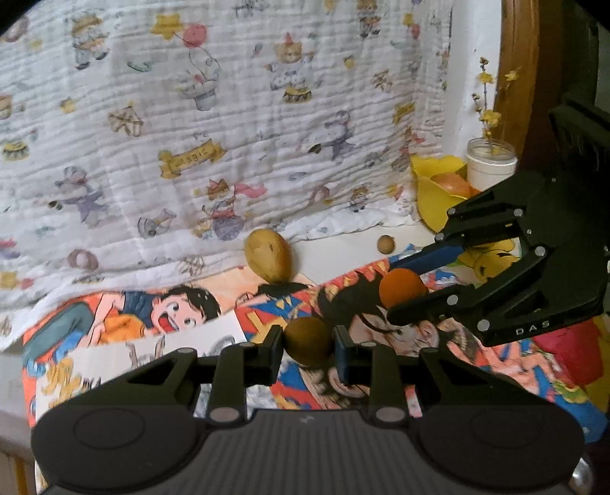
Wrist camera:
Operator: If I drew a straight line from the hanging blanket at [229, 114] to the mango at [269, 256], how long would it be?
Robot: 0.163 m or so.
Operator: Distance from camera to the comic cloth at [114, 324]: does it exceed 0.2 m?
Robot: Yes
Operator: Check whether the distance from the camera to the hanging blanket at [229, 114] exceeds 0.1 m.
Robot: Yes
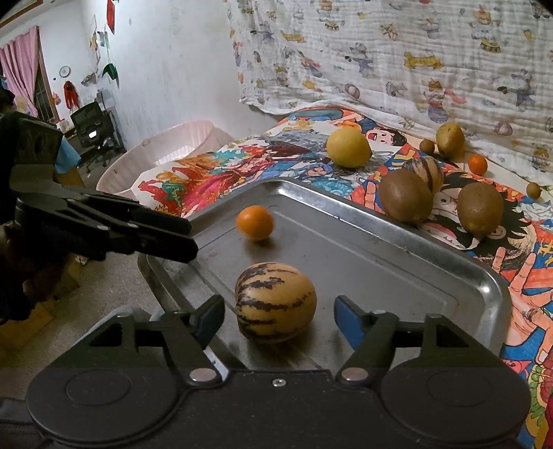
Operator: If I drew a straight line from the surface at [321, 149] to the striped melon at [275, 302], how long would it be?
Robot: 0.342 m or so.
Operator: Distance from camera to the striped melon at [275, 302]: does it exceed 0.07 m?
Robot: Yes
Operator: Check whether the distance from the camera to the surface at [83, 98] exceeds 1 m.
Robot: Yes
